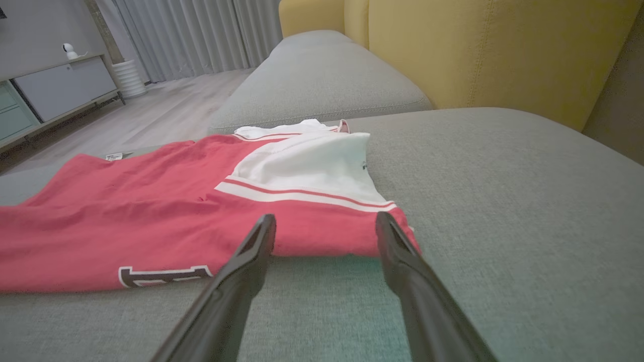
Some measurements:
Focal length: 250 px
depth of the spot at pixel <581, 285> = 0.147 m
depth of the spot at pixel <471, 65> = 0.482 m
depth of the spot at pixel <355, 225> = 0.171 m
